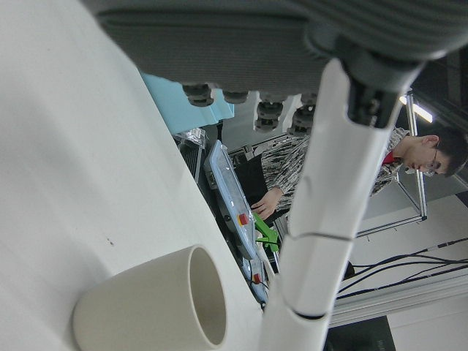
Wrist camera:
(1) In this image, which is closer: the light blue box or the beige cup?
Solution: the beige cup
